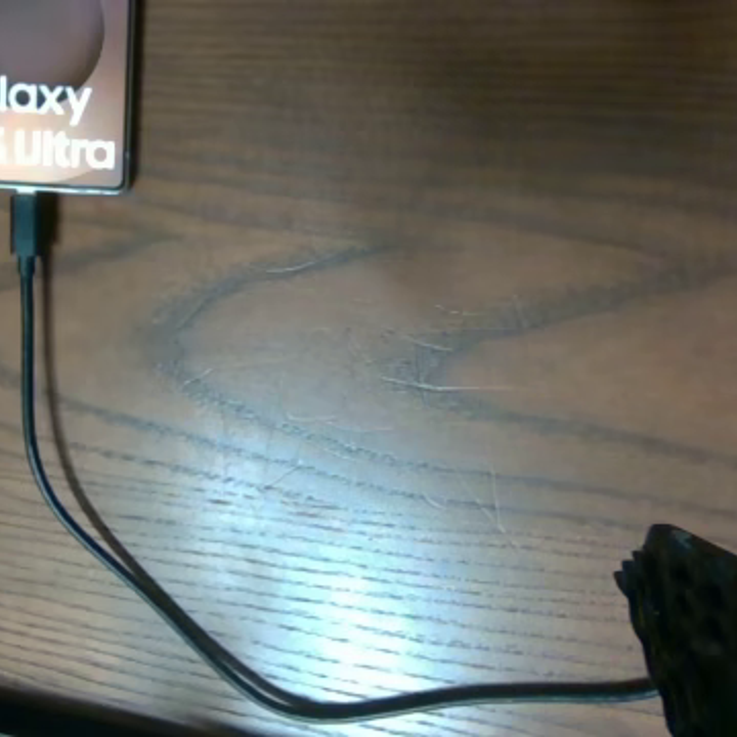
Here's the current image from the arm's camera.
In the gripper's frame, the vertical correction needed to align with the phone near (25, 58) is 2.9 in up.
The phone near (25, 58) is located 9.2 in from the end effector's fingertips.
